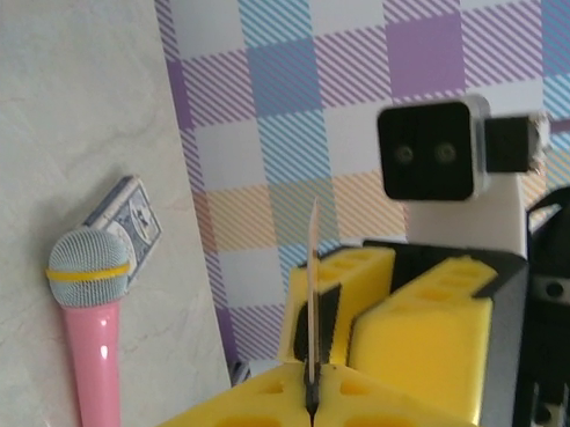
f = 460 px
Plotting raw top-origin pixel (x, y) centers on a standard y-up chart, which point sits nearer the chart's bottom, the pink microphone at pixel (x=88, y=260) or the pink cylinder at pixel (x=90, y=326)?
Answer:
The pink microphone.
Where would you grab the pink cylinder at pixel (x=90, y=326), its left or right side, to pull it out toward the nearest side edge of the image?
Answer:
Left.
